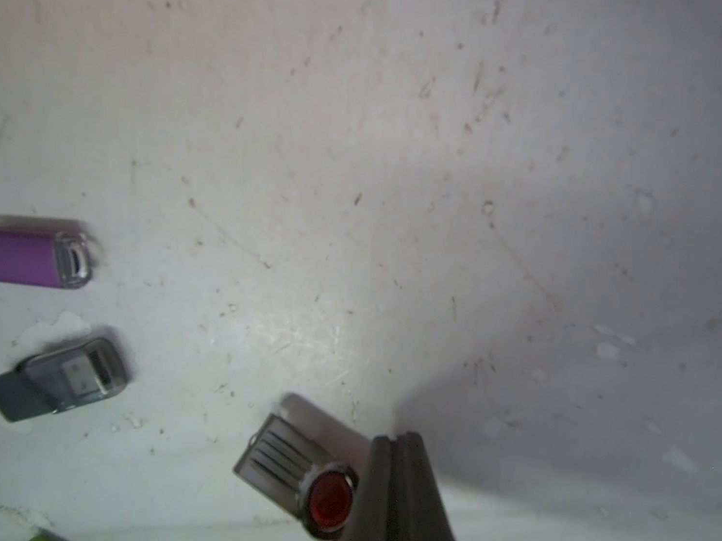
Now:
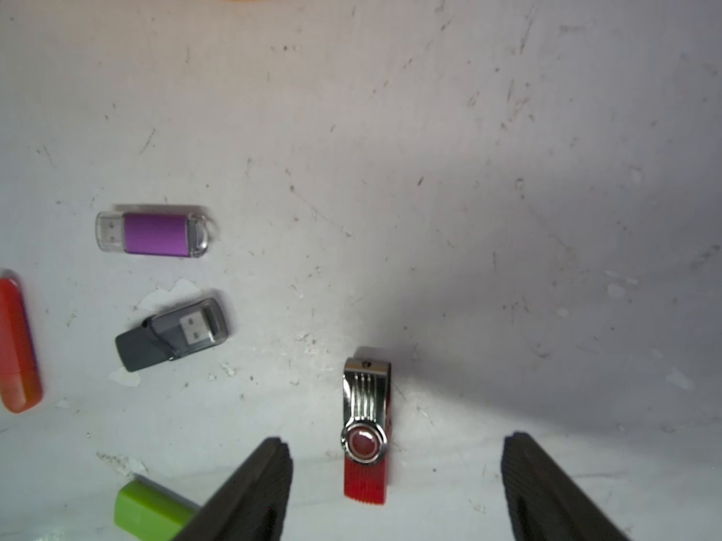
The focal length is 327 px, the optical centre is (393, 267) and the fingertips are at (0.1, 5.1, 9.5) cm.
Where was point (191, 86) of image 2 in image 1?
[47, 56]
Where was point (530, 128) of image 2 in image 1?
[504, 132]
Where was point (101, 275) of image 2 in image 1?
out of view
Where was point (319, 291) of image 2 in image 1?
[234, 334]
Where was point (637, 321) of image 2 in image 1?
[632, 389]
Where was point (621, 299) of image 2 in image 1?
[614, 361]
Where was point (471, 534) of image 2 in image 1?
out of view
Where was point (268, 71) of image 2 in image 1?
[148, 37]
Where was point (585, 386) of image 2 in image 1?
[562, 461]
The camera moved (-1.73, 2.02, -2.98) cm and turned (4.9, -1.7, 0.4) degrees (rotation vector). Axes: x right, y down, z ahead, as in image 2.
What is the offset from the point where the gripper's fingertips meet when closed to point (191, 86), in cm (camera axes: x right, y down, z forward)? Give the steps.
Match in image 1: (47, 56)
Lens distortion: small
With the camera's turn undone = (47, 56) rotated by (-4.9, 1.7, -0.4) degrees = (81, 101)
Parallax in x = 81 - 191 = -110 px
Pixels from centre = 81 - 393 = -312 px
Depth = (focal length * move right - pixels from centre * move ahead) / parallax = (327 * (-1.73) - (-312) * (-2.98)) / (-110) = (-565.71 - 929.76) / (-110) = -1495.47 / (-110) = 13.6 cm
Right of the camera ~ -8.5 cm
Down from the camera ~ -7.0 cm
Offset = (right, down, depth) - fingertips = (-8.5, -7.0, 13.6) - (0.1, 5.1, 9.5) = (-8.6, -12.1, 4.1) cm
If I closed now, would that point be between the fingertips? no
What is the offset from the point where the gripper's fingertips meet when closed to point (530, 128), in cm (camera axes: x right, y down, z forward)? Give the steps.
Match in image 1: (504, 132)
Lens distortion: small, but non-square pixels can throw off triangulation
Depth by eye ~ 11.2 cm
Right of the camera ~ 4.7 cm
Down from the camera ~ -4.5 cm
Offset = (right, down, depth) - fingertips = (4.7, -4.5, 11.2) - (0.1, 5.1, 9.5) = (4.6, -9.6, 1.7) cm
If I closed now, would that point be between the fingertips? no
